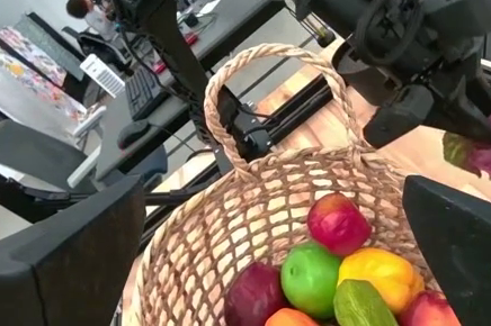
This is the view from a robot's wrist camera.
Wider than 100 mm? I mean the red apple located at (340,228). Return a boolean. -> False
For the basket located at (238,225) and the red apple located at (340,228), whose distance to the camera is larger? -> The basket
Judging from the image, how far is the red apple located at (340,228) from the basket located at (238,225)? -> 121 mm
